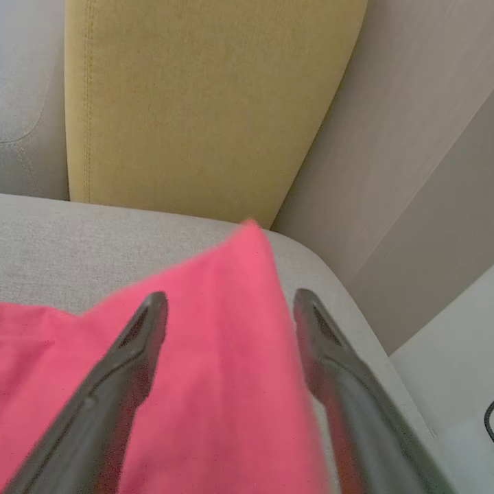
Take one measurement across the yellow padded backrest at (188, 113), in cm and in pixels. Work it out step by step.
Real size ≈ 30.2 cm
Edges: (66, 113), (324, 113)
Size in pixels = 324 - 66 = 258 px
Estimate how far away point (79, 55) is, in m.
0.330
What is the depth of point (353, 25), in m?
0.342
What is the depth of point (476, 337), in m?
0.498
